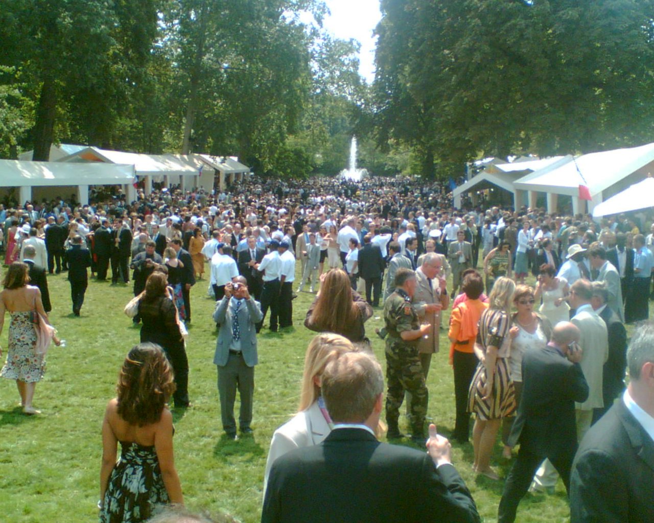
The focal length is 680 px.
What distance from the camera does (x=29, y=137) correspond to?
42031 mm

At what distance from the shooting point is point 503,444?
20.8ft

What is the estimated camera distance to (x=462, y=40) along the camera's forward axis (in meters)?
32.5

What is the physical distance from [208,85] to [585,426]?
3917 cm

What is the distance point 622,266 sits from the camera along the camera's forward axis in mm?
12938

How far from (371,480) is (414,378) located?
4.02m

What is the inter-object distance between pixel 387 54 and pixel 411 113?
16.2 feet

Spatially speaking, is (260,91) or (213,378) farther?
(260,91)

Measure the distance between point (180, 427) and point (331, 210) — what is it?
22688 millimetres

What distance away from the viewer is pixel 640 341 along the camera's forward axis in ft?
8.14

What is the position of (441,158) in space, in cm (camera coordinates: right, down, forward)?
(622, -558, 3691)

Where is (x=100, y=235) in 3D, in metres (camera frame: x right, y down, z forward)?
(-5.55, -0.63, 16.69)

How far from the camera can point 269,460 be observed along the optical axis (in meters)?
2.98

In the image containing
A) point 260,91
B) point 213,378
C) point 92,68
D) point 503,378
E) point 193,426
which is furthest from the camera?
point 260,91

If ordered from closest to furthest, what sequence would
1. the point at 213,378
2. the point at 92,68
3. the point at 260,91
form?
the point at 213,378 < the point at 92,68 < the point at 260,91

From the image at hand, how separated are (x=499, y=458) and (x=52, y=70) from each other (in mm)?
27004

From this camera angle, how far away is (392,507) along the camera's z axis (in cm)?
210

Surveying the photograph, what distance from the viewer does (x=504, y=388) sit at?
549 centimetres

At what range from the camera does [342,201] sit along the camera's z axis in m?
36.9

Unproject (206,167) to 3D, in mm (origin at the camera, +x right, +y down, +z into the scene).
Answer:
(-7568, -5872, 42656)

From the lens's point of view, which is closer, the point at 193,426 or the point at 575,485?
the point at 575,485

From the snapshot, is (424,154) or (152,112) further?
(424,154)

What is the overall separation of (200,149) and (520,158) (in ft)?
91.4
